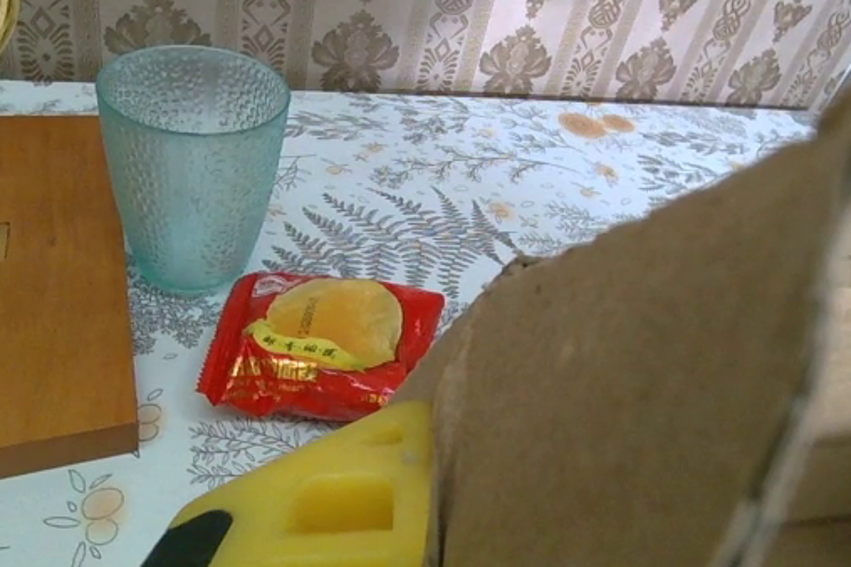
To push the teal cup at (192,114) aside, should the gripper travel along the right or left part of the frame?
left

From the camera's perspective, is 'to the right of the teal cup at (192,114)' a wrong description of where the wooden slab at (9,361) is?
yes

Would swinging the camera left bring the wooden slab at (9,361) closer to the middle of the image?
yes

